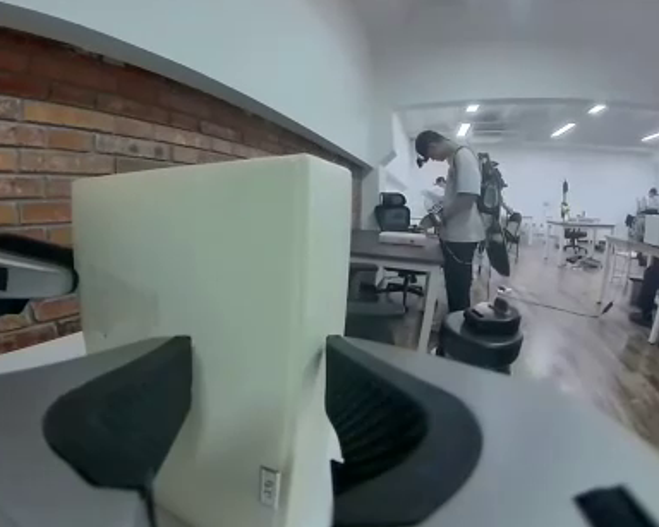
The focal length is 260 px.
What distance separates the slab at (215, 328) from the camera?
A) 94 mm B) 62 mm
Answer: A
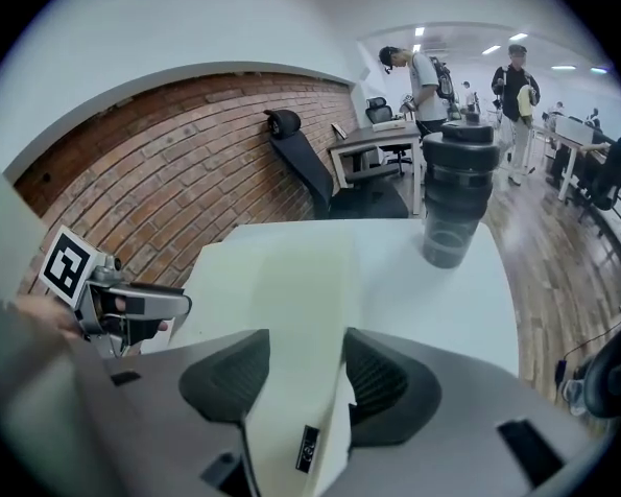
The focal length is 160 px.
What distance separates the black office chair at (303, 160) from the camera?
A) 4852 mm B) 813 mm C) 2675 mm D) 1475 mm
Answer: B
